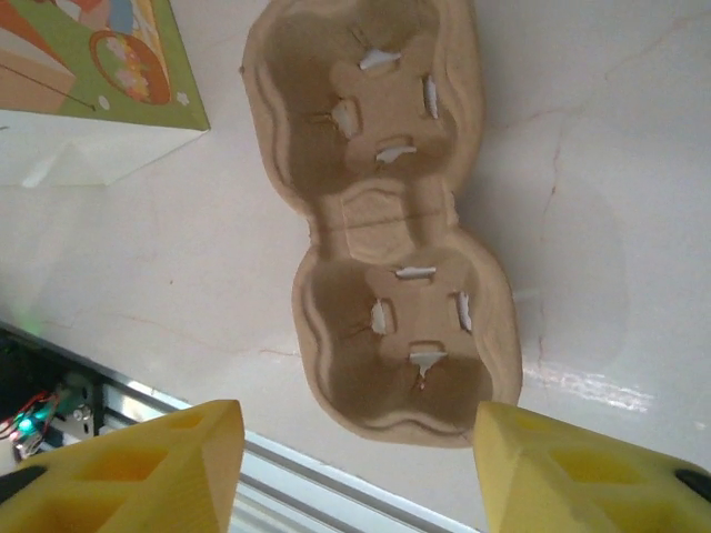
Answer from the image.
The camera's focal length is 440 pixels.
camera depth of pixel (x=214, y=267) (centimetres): 29.2
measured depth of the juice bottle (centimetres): Can't see any juice bottle
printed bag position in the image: (x=77, y=77)
